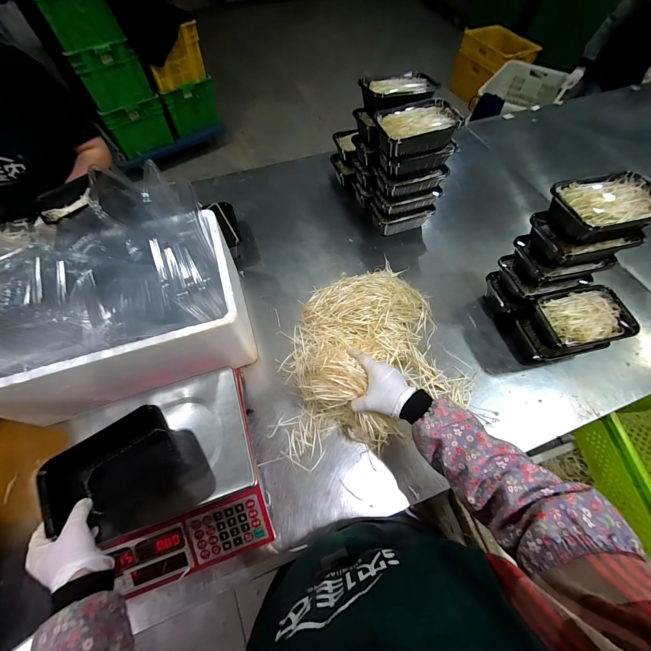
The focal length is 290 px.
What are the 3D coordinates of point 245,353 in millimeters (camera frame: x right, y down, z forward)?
(-173, 60, 638)

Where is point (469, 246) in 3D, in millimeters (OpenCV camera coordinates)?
(429, -237, 875)

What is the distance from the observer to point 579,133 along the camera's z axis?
1.180 meters

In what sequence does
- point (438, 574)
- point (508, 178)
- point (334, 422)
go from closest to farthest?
1. point (438, 574)
2. point (334, 422)
3. point (508, 178)

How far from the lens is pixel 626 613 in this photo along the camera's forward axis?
20.1cm

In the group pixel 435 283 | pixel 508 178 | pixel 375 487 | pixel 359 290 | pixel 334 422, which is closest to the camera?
pixel 375 487

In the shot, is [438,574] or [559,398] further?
[559,398]

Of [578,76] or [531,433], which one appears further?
[578,76]

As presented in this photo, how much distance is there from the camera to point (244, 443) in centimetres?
51.2

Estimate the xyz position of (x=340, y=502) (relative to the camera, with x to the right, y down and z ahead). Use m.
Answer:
(0.028, 0.337, 0.558)

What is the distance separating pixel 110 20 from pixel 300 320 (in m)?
2.234

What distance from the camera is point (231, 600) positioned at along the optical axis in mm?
1114

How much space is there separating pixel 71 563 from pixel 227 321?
36.3cm

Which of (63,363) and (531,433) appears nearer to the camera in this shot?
(63,363)

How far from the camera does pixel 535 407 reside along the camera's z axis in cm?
64.5

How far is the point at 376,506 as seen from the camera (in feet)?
1.796

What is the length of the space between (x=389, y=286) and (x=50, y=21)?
232.1 centimetres

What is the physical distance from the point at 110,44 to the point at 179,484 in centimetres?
249.1

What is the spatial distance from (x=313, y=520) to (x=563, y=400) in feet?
1.959

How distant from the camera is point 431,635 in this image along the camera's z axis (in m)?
0.222

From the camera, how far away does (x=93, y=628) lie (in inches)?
12.03

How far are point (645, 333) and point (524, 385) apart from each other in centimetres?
36.7

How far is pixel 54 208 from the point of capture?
0.754 m
